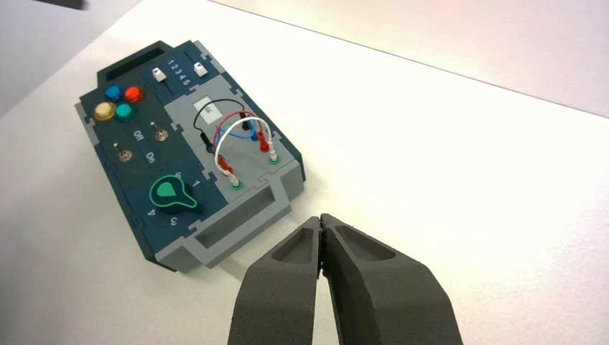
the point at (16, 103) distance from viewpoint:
60cm.
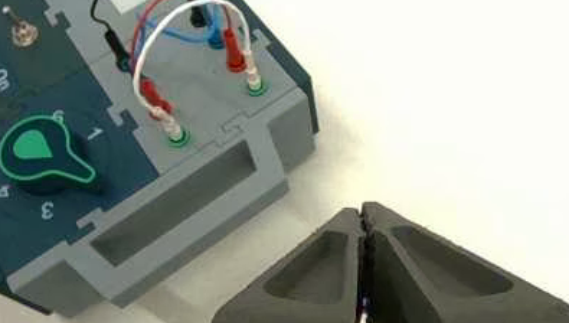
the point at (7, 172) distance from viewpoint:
36cm.
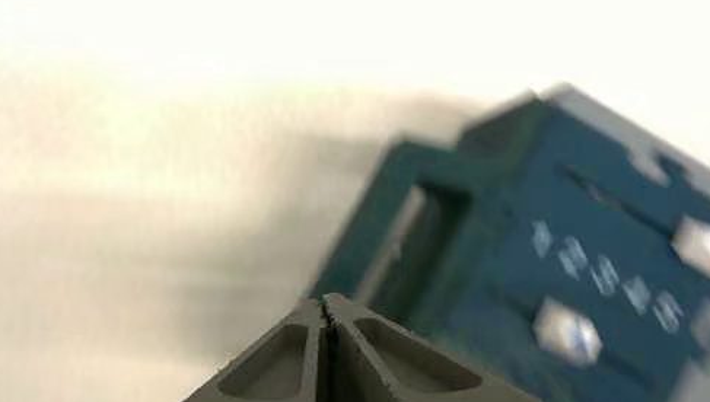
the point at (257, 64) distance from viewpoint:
33cm.
